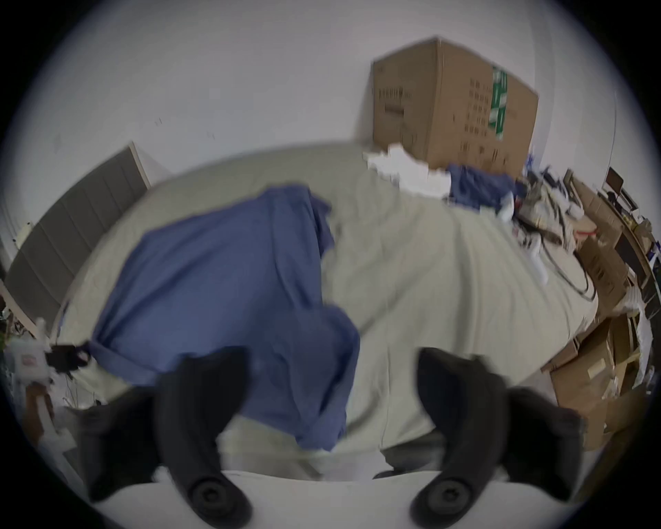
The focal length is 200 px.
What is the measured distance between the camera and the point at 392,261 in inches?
12.50

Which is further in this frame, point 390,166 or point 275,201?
point 390,166

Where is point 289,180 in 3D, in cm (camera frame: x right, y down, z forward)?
(-12.6, -26.0, 56.1)

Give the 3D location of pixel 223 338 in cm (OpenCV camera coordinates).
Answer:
(-14.6, 10.1, 23.2)

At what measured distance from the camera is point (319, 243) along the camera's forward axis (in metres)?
0.336

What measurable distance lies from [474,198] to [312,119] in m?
0.897

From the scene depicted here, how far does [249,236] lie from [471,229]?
48.8cm

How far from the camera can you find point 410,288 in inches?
10.98

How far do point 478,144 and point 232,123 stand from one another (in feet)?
3.815

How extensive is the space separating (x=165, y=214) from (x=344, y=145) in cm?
85.0

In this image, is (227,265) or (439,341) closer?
(439,341)

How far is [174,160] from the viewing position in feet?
2.816

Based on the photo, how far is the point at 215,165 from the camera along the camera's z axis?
2.788 ft

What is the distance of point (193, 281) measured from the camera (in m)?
0.298

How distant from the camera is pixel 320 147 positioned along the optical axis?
33.64 inches

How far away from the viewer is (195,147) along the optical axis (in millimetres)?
848

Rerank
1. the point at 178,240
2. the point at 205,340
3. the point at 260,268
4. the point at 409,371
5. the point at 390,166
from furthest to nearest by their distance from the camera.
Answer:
the point at 390,166 → the point at 178,240 → the point at 260,268 → the point at 205,340 → the point at 409,371

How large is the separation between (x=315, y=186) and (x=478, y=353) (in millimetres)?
527

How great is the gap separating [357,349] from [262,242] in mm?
251

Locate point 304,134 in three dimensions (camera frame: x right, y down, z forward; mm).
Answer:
(-146, -731, 934)

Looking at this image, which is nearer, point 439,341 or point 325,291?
point 439,341

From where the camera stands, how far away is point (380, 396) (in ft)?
0.597

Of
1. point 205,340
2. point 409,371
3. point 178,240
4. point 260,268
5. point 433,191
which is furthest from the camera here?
point 433,191
